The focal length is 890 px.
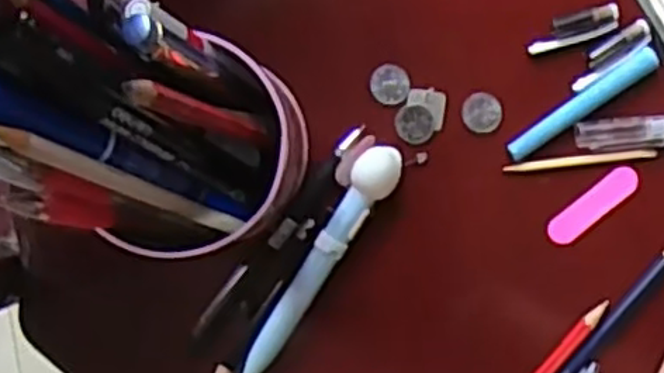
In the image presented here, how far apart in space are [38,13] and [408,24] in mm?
188

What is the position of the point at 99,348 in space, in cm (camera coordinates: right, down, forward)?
(-12.0, 8.4, 46.6)

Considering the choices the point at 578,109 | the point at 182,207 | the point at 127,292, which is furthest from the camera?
the point at 127,292

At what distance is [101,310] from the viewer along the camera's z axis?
0.463 m

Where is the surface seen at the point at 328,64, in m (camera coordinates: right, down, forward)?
(-0.002, -0.058, 0.425)

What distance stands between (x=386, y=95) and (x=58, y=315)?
0.196 metres

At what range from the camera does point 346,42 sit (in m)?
0.425

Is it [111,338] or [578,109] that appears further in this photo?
[111,338]

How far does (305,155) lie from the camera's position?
423mm

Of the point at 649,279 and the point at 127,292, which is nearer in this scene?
the point at 649,279

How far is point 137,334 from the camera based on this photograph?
0.475 m

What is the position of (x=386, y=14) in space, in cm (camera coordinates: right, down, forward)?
(2.6, -8.2, 42.5)

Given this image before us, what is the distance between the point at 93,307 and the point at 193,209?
5.31 inches

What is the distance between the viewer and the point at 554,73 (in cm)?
41.9

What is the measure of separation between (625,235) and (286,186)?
16.1cm

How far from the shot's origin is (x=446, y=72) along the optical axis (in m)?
0.422

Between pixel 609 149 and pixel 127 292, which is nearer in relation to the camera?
pixel 609 149

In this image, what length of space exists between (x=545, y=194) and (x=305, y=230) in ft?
0.376

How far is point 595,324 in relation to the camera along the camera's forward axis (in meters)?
0.415

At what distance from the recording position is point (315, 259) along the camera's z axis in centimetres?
41.2

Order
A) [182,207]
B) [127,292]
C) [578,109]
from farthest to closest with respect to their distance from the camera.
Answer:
[127,292] → [578,109] → [182,207]

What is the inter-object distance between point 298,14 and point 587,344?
0.206 m

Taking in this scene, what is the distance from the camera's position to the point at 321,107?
0.423 m
